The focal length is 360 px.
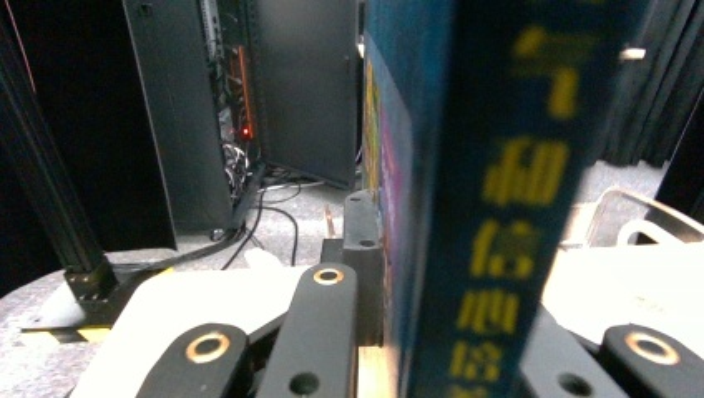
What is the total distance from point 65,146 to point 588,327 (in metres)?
1.334

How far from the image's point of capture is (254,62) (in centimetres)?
171.3

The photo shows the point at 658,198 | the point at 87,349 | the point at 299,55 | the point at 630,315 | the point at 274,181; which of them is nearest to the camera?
the point at 630,315

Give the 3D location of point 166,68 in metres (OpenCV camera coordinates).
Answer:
(-0.613, -0.433, 1.177)

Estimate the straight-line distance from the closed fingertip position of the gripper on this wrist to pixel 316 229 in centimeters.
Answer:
152.5

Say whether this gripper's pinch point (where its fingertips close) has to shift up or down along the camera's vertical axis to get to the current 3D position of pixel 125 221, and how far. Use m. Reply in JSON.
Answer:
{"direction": "down", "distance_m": 0.064}

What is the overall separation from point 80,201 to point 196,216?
39.5 centimetres

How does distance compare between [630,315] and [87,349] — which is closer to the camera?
[630,315]

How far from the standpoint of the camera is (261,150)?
195.4cm

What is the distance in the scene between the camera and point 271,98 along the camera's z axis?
1780 mm

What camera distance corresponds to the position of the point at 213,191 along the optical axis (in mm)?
1420

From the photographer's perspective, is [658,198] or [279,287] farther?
[658,198]

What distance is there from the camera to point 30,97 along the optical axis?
93.3 centimetres

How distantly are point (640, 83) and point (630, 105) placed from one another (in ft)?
0.407

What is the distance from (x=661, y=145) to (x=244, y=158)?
7.969 feet

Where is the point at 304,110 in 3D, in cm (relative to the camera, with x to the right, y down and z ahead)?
(-22.5, -41.7, 166.8)

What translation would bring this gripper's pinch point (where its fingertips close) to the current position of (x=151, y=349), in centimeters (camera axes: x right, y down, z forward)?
(-19.4, 12.9, 21.4)

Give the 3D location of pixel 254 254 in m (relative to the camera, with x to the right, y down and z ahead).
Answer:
(-0.401, 0.222, 1.467)

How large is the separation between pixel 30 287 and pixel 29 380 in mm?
432

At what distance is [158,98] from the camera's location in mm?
1214

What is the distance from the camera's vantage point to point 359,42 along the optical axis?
1355 mm

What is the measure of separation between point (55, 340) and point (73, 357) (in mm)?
103

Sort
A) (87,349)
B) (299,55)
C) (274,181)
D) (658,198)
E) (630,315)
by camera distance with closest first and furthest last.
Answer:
1. (630,315)
2. (87,349)
3. (658,198)
4. (299,55)
5. (274,181)

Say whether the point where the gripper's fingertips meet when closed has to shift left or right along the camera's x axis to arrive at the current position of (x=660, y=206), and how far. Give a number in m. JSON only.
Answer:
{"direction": "right", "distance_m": 0.209}

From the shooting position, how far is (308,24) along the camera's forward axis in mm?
1447

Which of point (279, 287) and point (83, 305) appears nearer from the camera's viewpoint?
point (279, 287)

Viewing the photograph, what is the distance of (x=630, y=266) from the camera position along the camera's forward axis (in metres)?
0.425
